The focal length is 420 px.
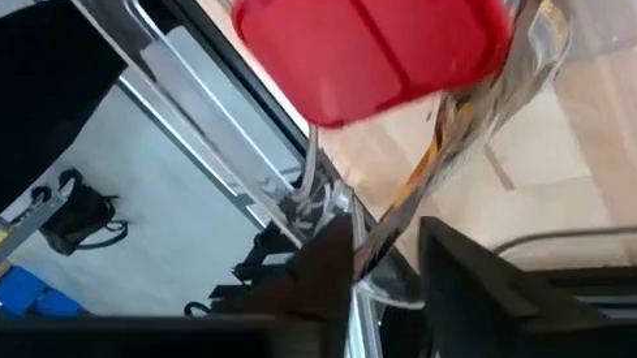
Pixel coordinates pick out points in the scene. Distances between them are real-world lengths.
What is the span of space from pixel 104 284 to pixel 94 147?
213.2 cm

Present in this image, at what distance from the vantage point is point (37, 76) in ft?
1.981

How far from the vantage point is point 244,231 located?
2129 millimetres

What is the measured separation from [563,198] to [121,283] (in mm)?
3898

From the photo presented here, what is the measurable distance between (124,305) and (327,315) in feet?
14.937

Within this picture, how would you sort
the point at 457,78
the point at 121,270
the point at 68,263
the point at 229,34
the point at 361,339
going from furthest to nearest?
the point at 68,263
the point at 121,270
the point at 361,339
the point at 229,34
the point at 457,78

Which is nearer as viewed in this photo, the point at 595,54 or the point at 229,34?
the point at 595,54

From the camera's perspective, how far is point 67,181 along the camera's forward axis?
8.123ft

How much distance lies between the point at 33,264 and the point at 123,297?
1.072m

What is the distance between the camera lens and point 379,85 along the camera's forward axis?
10.9 centimetres

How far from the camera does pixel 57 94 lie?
624 mm

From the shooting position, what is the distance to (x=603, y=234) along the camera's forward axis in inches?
8.85

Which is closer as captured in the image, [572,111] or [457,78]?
[457,78]

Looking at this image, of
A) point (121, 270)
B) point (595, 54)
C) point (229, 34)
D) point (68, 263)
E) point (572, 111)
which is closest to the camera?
point (595, 54)

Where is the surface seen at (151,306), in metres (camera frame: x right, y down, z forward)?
(-1.422, 1.092, 3.768)

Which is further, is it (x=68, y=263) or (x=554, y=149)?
(x=68, y=263)

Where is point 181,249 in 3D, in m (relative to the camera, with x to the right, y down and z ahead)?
(-0.814, 0.419, 2.614)

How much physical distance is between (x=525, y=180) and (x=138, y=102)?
1.715 meters

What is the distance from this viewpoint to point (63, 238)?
244.0cm

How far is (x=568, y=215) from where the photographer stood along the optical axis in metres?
0.225

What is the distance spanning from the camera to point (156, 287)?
3323 mm

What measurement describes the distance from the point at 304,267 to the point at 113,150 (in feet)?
7.278

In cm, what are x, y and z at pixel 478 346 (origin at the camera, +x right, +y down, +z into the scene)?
(2.6, 2.8, 6.8)
